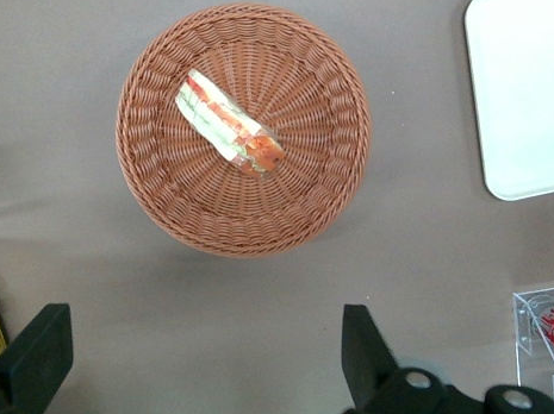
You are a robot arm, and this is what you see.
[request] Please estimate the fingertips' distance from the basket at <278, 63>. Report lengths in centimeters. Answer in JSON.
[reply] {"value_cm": 44}
